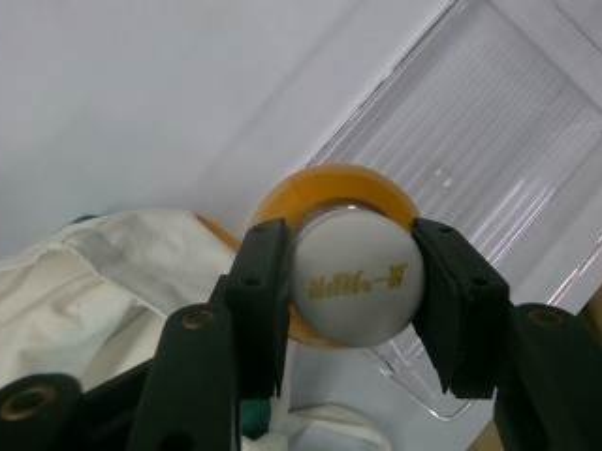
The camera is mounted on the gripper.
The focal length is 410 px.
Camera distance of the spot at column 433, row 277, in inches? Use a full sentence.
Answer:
The spot at column 433, row 277 lies at roughly 3 in from the camera.
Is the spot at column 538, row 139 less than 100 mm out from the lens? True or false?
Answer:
False.
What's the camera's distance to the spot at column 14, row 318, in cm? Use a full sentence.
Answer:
The spot at column 14, row 318 sits 23 cm from the camera.
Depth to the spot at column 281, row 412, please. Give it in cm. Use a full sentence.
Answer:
Seen from the camera, the spot at column 281, row 412 lies at a depth of 26 cm.
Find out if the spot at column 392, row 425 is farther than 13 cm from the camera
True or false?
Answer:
True.
